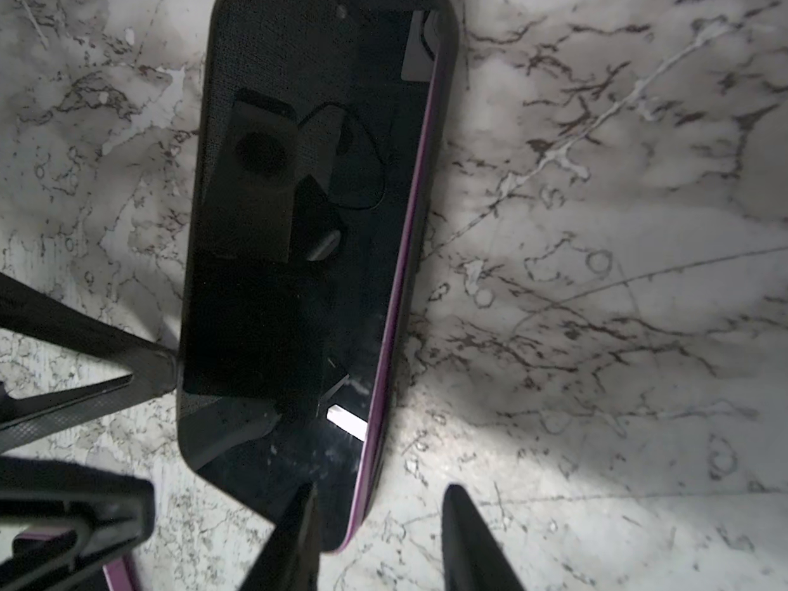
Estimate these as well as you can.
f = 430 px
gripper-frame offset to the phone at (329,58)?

left 0.5 inches, up 3.3 inches and forward 2.5 inches

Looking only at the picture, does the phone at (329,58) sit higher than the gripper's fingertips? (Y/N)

Y

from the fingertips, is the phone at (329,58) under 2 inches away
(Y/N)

N

